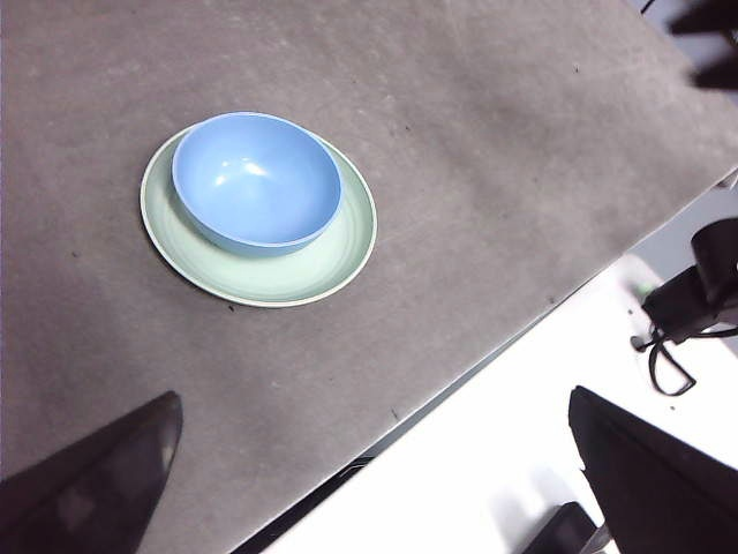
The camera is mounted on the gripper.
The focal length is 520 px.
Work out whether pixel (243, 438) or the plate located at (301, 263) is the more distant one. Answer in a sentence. It's the plate located at (301, 263).
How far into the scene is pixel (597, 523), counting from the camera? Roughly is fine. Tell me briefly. Roughly 435 millimeters.
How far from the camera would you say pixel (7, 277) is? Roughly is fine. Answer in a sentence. I'd say 379 millimeters.
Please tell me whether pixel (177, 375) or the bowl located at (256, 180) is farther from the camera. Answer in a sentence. That's the bowl located at (256, 180).
